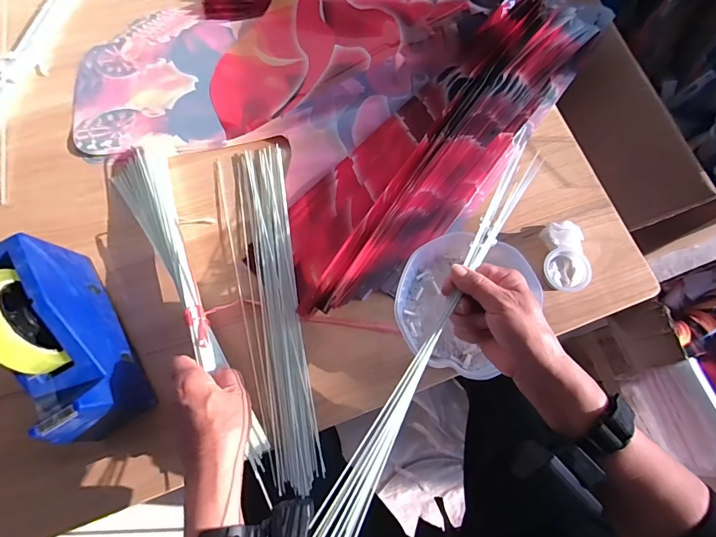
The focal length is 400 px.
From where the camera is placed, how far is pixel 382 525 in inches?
18.69

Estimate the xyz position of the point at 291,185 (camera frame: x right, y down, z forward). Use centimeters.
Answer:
(-8.2, -10.6, 52.8)

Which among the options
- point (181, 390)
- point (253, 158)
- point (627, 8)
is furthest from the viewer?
point (627, 8)

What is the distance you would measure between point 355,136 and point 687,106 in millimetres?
623

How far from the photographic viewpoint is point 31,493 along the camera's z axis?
446 millimetres

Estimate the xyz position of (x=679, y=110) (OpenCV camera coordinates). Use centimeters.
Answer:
(59.9, -29.5, 68.7)

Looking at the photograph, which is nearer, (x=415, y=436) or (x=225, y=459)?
(x=225, y=459)

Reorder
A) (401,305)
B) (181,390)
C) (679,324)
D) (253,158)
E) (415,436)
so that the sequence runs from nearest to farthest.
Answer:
(181,390) → (401,305) → (253,158) → (679,324) → (415,436)

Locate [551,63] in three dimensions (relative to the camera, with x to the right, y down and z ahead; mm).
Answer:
(263, -278, 520)

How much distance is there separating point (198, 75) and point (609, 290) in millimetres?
620

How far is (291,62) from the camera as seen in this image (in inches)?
22.55

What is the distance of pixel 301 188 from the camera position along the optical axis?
526 mm

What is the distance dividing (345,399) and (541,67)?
495mm

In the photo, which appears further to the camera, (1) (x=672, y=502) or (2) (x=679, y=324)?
(2) (x=679, y=324)

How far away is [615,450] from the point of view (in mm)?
290

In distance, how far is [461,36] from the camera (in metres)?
0.579

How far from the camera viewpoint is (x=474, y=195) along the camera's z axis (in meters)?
0.508

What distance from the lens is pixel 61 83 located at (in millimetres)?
601

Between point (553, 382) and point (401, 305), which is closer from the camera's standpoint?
point (553, 382)

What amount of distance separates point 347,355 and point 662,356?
1.561 feet

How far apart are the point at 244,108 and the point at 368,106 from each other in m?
0.169

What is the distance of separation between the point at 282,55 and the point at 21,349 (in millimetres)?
458

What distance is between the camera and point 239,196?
536mm
